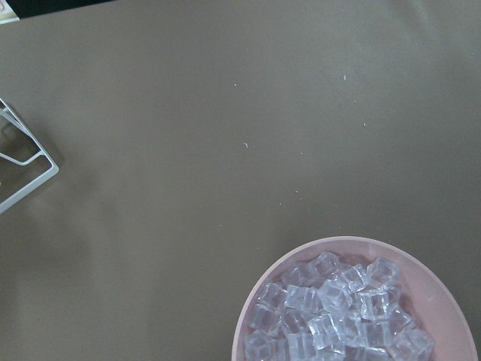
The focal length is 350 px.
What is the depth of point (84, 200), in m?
0.407
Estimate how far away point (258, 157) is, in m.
0.430
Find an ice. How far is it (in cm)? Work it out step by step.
Location: (266, 320)
Opposite edges: (261, 329), (270, 309)
Span in pixels = √((270 - 261)² + (329 - 309)²) = 22 px
Real span ≈ 2.1 cm
Distance from the camera = focal length × real span / span in pixels = 350 × 2.1 / 22 = 33.4 cm
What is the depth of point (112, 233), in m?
0.397
